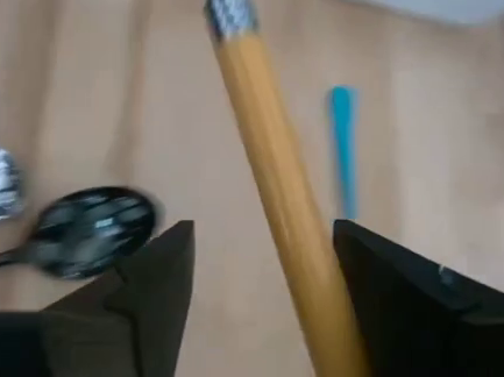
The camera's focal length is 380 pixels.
How far must you still advance to be level with the black spoon? -> 5.5 cm.
Checking alignment with the black spoon: does the arm go left or right? -> Left.
